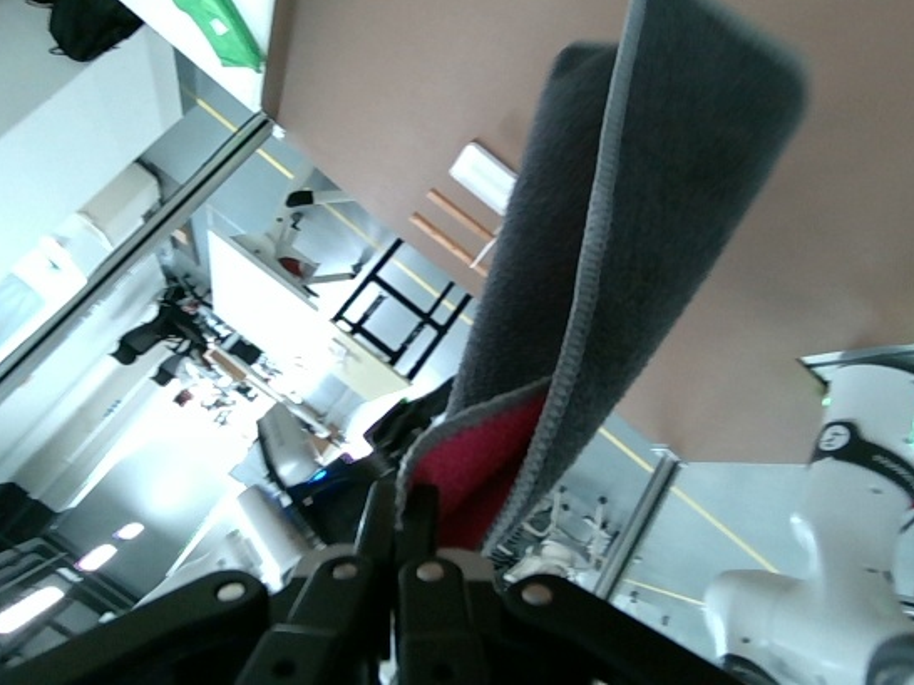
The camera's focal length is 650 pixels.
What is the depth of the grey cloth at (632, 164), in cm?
18.4
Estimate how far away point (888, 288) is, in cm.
73.2
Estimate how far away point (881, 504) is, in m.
0.737
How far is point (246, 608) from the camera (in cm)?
10.6
